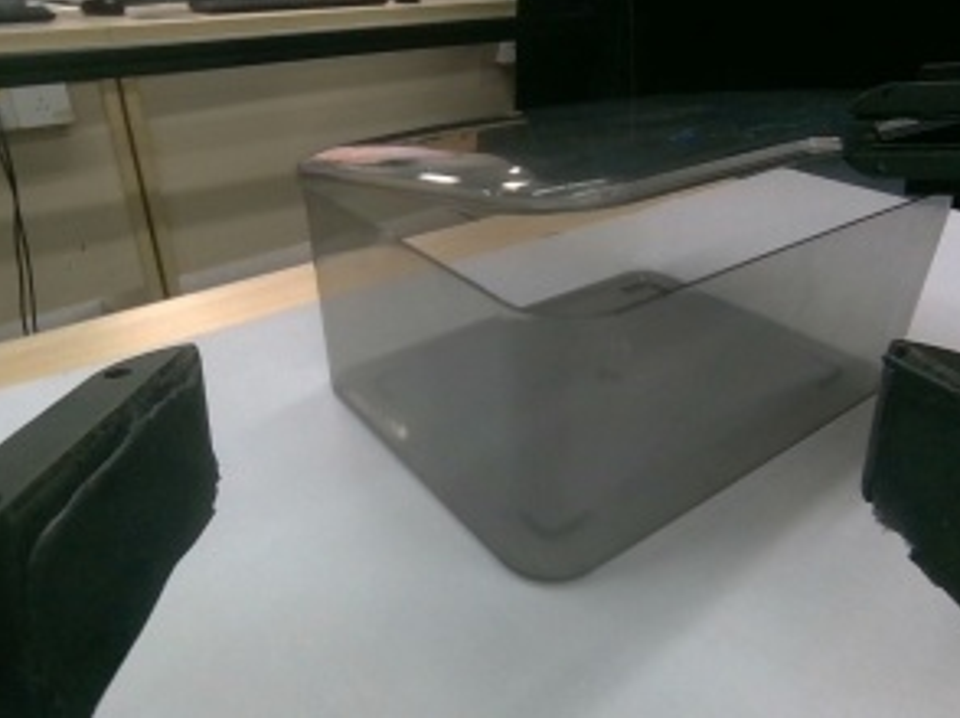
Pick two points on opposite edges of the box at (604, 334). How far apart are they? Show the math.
Physical span ≈ 25.1 cm
Edge pixels: (335, 382), (923, 279)
Span in the image = √((923 − 335)² + (382 − 279)²) = 597 px
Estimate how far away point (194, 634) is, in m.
0.212
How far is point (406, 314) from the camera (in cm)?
23.8
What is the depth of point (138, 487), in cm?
7.5
